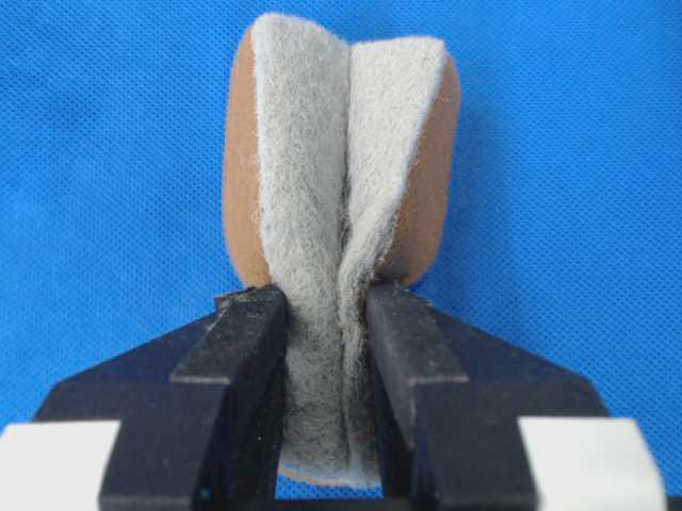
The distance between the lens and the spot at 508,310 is 173mm.
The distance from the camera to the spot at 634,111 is 178mm.
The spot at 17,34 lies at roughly 183mm from the camera.
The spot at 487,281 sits 173mm from the camera.
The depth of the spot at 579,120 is 178mm.
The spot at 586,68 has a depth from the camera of 179mm.
